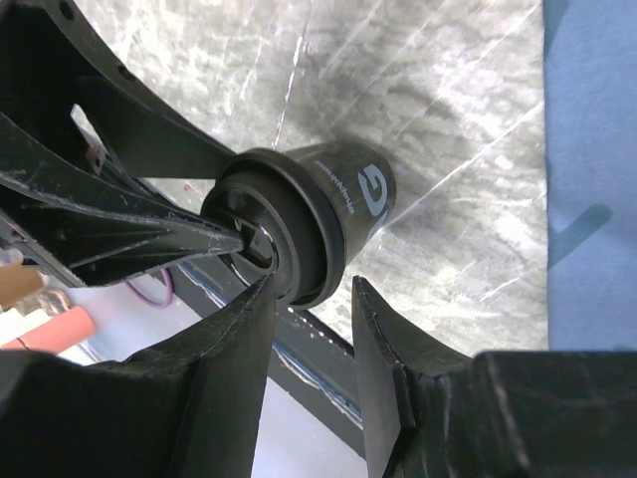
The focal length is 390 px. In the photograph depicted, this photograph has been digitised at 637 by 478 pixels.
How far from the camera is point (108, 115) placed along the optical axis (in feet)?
0.627

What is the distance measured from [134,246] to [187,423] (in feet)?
0.476

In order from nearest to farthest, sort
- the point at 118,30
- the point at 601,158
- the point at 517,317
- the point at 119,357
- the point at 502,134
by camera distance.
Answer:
the point at 601,158
the point at 502,134
the point at 517,317
the point at 118,30
the point at 119,357

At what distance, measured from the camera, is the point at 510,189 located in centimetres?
22.3

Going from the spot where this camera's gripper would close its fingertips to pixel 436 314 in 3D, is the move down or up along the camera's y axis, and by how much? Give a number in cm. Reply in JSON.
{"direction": "down", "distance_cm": 3.8}

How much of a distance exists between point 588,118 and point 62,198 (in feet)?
0.741

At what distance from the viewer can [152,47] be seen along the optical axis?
1.134 ft

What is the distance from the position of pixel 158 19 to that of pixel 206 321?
1.072 feet

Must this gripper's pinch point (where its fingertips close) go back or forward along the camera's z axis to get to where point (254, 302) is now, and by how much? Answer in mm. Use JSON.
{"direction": "back", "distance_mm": 35}

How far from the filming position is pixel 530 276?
236 millimetres

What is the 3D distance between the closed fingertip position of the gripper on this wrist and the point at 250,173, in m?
0.069

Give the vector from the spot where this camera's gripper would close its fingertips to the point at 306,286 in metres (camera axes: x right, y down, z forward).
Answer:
(-0.005, 0.006, 0.045)

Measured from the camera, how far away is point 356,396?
1.225 ft

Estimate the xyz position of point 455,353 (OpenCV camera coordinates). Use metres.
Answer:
(0.027, 0.024, 0.081)

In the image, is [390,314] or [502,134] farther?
[502,134]

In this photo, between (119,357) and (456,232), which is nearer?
(456,232)

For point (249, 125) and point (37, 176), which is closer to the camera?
point (37, 176)

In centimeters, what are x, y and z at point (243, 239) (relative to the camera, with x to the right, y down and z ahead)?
(-4.3, 0.1, 20.5)

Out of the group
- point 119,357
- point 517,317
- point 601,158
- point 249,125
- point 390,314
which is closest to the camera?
point 390,314

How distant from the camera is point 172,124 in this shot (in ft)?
0.651

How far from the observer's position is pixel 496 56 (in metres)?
0.201

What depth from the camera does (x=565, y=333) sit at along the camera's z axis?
0.735ft

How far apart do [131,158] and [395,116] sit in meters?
0.157

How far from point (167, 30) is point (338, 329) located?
296 millimetres

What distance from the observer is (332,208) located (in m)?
0.186

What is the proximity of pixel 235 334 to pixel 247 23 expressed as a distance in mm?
261

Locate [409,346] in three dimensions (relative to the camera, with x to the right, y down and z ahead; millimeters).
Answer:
(18, 23, 83)
